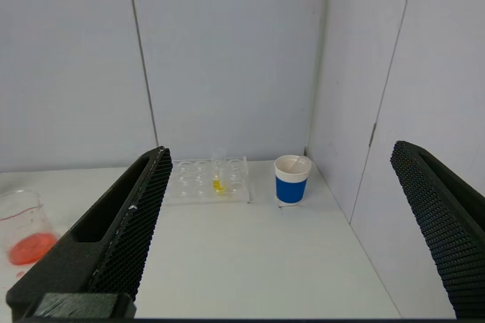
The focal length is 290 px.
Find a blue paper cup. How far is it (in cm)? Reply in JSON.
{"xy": [291, 180], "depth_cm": 59.4}
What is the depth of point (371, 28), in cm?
46.8
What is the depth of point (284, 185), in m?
0.61
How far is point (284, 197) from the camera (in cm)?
62.8
